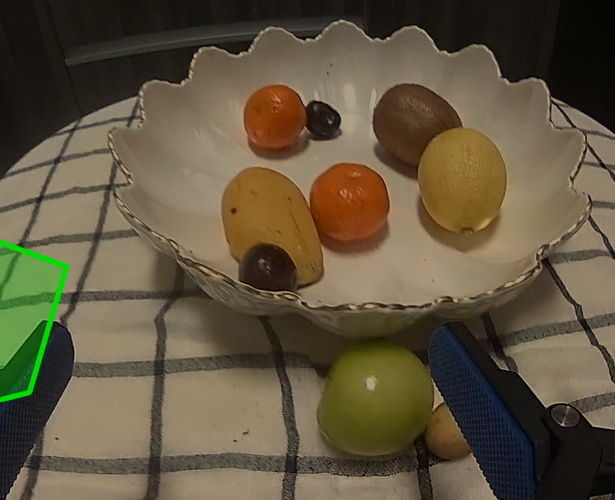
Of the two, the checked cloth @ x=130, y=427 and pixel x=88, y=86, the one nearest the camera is the checked cloth @ x=130, y=427.
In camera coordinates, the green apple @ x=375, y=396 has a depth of 0.154 m.
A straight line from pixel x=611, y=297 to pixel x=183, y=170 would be 0.292 m long.
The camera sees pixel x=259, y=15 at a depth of 0.691 m.
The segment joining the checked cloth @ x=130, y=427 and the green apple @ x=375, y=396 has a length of 0.114 m.
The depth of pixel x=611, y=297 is 0.223 m.
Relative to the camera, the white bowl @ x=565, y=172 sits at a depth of 0.216 m.
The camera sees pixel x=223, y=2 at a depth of 0.666 m.
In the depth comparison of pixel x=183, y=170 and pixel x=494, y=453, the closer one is pixel x=494, y=453.
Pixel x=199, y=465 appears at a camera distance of 0.170 m.
